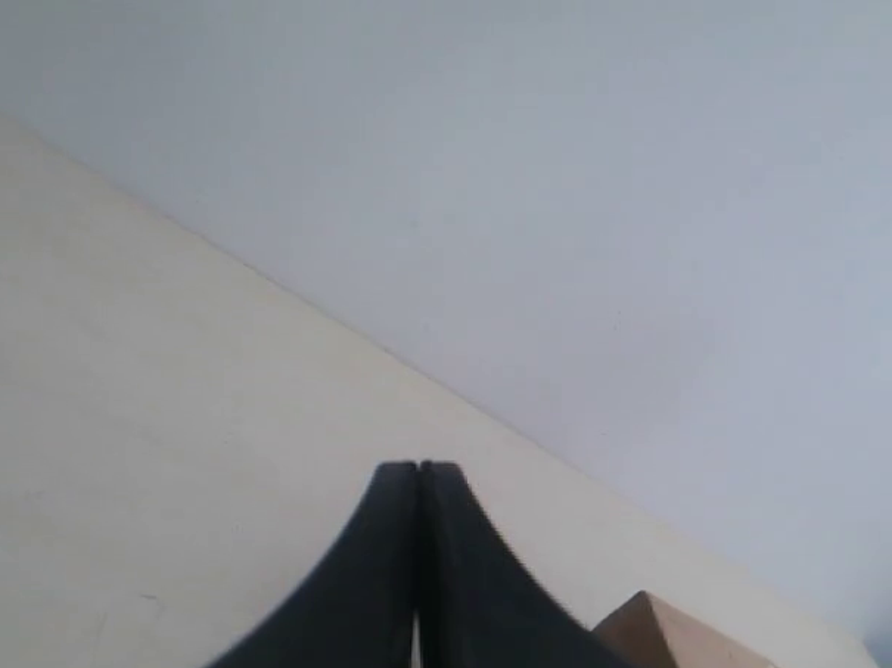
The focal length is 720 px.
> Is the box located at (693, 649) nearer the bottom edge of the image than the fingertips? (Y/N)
Y
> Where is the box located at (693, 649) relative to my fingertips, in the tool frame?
right 15.1 cm; down 24.1 cm; forward 21.6 cm
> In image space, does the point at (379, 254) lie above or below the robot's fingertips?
above
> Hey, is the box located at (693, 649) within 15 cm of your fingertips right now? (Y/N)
N
